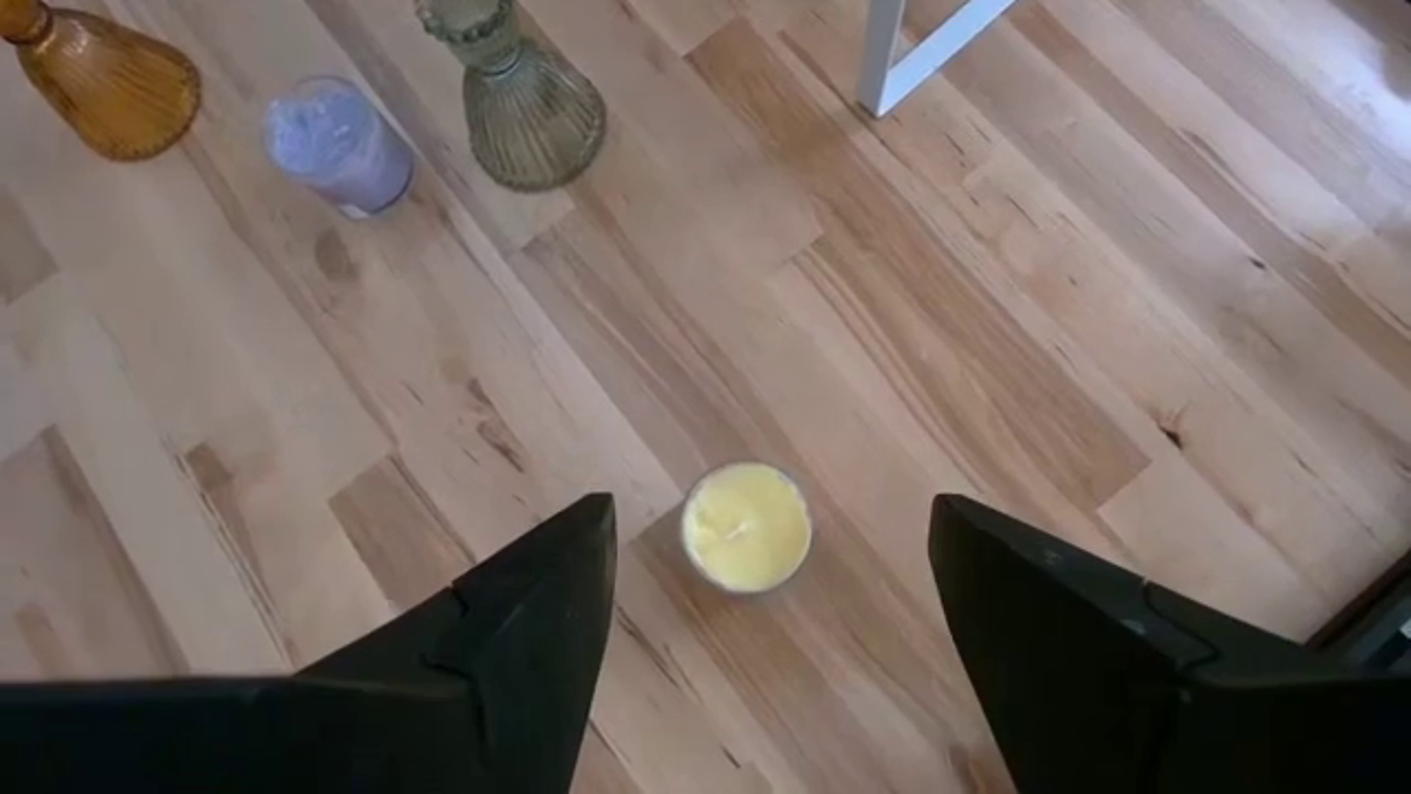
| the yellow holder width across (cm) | 5.1 |
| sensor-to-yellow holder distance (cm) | 27.6 |
